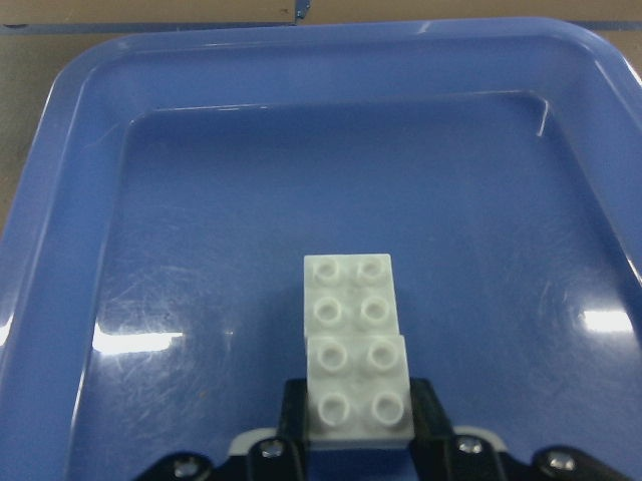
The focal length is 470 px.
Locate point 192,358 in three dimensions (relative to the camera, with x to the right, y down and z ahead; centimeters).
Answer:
(-4.8, 4.3, 17.2)

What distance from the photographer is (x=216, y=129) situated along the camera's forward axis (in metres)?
0.235

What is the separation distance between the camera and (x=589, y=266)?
0.634 ft

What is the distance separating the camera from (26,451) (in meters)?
0.144

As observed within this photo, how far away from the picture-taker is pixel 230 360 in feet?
0.563

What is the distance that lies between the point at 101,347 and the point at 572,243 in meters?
0.195

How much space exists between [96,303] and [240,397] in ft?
0.229

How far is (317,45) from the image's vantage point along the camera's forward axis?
0.748ft

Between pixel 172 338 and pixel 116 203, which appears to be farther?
pixel 116 203

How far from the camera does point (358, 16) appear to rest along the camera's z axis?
11.56 inches

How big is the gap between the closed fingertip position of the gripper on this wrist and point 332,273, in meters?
0.047

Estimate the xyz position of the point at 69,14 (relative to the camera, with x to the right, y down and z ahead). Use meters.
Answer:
(-0.159, -0.143, 0.292)

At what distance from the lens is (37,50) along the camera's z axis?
0.894ft

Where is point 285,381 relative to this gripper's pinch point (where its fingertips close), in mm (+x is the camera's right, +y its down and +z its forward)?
(-25, -7, 7)

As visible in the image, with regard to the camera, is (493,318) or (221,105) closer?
(493,318)

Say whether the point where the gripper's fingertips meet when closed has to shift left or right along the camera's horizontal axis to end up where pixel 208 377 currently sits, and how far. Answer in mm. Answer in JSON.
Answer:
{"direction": "left", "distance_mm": 53}

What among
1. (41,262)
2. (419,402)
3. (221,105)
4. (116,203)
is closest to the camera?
(419,402)

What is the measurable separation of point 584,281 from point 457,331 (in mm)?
59

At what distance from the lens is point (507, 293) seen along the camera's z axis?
187mm

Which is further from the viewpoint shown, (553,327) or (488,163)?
(488,163)

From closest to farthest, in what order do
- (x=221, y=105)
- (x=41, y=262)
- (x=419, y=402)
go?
(x=419, y=402) → (x=41, y=262) → (x=221, y=105)

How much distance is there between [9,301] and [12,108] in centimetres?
14.4

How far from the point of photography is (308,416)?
14.0cm

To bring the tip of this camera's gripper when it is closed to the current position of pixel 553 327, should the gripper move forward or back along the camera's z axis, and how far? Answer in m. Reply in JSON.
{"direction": "forward", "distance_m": 0.019}

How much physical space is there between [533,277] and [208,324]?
0.131 meters

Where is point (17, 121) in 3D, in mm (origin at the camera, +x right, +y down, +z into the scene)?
(-158, -62, 241)

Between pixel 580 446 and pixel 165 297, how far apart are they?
15.9cm
